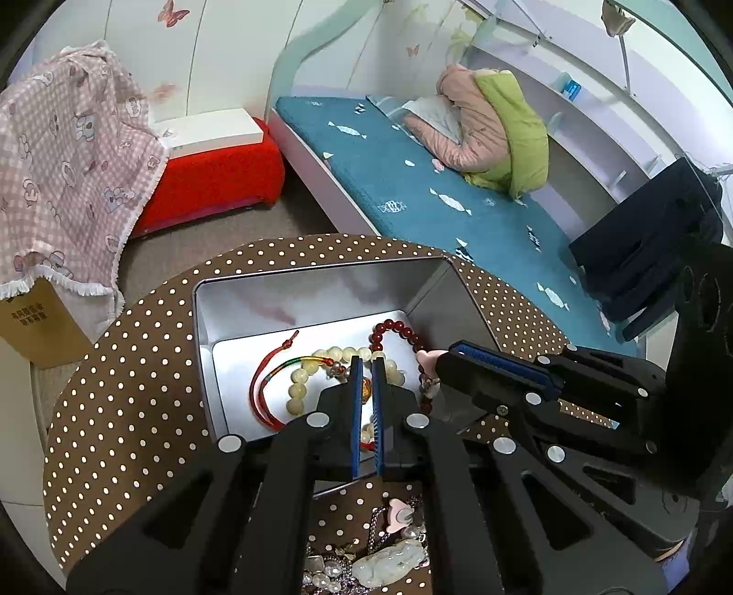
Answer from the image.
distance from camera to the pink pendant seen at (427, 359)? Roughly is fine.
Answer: Relative to the camera, the pink pendant seen at (427, 359) sits at a depth of 5 inches.
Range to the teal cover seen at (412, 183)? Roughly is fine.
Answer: The z-distance from the camera to the teal cover seen at (412, 183) is 36 inches.
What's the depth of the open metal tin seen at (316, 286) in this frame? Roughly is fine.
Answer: The distance from the camera to the open metal tin seen at (316, 286) comes out to 6 inches.
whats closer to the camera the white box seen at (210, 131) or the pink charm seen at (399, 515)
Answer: Of the white box seen at (210, 131) and the pink charm seen at (399, 515), the shallower in depth is the pink charm.
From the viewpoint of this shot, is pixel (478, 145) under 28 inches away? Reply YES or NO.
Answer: NO.
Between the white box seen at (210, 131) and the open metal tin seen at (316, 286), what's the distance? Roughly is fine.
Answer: In the real scene, the white box seen at (210, 131) and the open metal tin seen at (316, 286) are separated by 42 inches, point to point.
